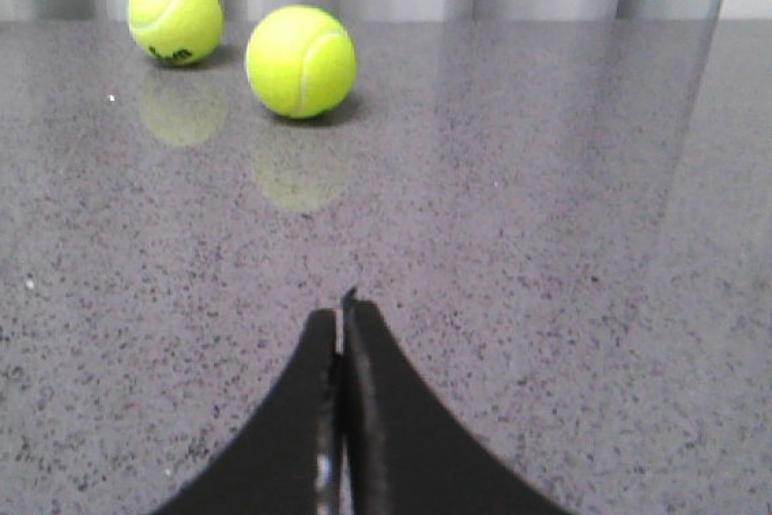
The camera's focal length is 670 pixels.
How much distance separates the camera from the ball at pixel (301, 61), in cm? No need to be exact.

Roughly 38 cm.

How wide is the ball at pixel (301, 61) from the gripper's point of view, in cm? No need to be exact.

Roughly 6 cm.

